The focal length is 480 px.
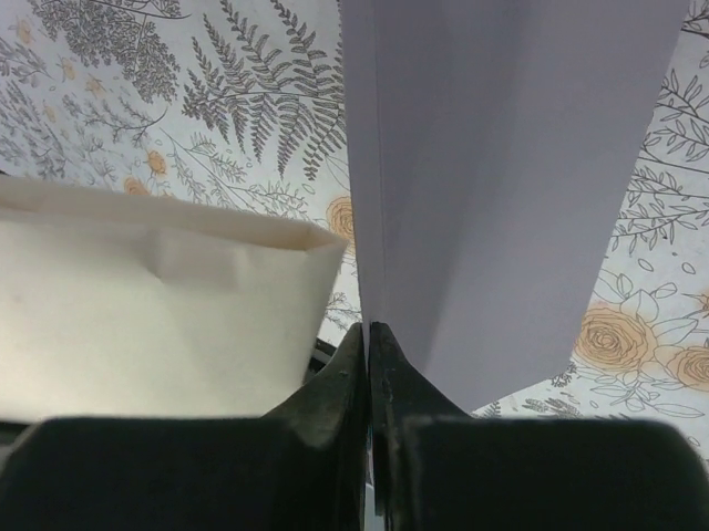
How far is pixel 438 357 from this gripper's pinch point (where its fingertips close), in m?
0.044

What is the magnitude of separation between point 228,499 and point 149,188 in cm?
39.5

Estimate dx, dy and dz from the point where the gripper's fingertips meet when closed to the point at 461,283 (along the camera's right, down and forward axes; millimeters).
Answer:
(32, -14, 17)

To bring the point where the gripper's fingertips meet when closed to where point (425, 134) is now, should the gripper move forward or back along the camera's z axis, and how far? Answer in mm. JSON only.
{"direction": "back", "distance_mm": 20}

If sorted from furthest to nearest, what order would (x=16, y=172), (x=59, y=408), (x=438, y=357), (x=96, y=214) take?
1. (x=16, y=172)
2. (x=438, y=357)
3. (x=59, y=408)
4. (x=96, y=214)

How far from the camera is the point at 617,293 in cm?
21.3

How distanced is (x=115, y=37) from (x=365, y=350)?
0.299 meters

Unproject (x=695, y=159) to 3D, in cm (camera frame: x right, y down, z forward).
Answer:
(12.4, -3.9, 16.8)

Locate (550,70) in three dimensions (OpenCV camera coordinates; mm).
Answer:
(57, -57, 137)

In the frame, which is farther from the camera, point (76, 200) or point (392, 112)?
point (392, 112)

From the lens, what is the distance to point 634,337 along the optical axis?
8.64 inches

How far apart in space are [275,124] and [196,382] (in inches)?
7.94

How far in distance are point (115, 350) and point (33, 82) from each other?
0.409 m

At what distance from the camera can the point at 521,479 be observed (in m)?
0.030

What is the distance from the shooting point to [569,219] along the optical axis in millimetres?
178

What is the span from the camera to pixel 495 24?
0.122 m

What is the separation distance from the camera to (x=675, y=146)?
0.557 ft

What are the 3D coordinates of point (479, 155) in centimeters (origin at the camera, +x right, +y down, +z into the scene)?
(3.7, -3.3, 14.2)

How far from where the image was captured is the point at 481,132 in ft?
0.452

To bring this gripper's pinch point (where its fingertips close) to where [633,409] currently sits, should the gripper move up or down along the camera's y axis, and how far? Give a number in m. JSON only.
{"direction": "down", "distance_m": 0.055}

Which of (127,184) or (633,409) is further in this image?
(127,184)

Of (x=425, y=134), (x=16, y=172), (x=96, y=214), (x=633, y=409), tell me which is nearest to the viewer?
(x=96, y=214)

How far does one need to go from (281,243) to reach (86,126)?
37.9 cm

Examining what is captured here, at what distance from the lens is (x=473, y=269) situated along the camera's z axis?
166mm

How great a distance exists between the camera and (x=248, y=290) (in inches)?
3.39

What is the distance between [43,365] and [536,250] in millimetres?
156

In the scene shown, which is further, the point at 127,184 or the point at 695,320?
the point at 127,184
